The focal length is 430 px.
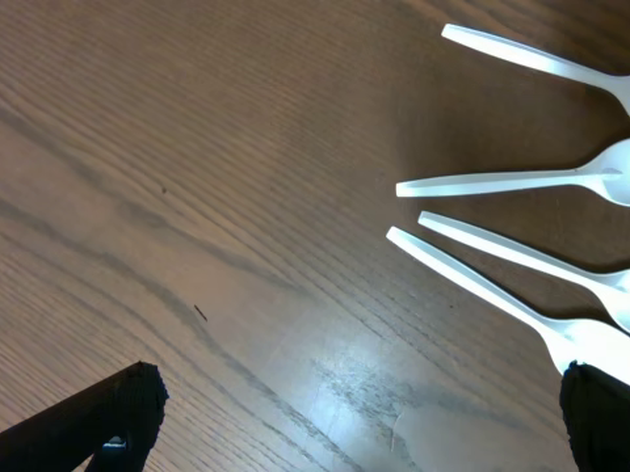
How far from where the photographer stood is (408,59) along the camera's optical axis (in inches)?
10.00

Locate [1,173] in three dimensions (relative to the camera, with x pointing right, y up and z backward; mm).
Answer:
(-234, 47, -343)

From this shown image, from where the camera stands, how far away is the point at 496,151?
237 mm

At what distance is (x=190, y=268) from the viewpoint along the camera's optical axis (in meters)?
0.29

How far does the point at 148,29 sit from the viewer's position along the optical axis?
30.9 centimetres

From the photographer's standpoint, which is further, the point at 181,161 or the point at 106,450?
the point at 181,161

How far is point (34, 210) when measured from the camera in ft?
1.09

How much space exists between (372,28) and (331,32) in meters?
0.03

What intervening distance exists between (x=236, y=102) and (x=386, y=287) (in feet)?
0.51

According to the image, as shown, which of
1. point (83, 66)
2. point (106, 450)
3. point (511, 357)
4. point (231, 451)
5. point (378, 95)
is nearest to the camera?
point (106, 450)

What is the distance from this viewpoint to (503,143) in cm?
23.6

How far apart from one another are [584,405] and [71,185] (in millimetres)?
341

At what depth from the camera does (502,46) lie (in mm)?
236

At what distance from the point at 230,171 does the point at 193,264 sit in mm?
67

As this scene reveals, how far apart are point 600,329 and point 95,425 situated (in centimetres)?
23.5

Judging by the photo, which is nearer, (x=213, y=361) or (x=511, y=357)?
(x=511, y=357)

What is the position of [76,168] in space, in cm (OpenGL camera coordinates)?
(-17.0, 4.9, -32.3)

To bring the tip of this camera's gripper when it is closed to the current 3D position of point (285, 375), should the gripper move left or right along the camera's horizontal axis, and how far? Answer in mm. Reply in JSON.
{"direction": "left", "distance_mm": 27}

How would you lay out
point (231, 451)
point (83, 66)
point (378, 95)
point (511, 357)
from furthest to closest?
point (83, 66), point (231, 451), point (378, 95), point (511, 357)

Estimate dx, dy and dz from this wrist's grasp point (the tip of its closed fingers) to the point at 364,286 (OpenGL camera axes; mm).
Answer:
(22, 3, -163)

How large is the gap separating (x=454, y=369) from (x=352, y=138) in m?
0.15

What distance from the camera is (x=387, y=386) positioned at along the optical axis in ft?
0.82

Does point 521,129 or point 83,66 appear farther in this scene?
point 83,66

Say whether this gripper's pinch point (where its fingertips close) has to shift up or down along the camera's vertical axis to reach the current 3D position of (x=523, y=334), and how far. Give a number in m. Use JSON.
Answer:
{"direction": "down", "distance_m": 0.022}

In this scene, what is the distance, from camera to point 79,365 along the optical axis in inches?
12.48

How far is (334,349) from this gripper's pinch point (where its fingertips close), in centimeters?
17.1

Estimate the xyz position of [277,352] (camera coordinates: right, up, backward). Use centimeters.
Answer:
(-2.3, -7.3, -27.3)
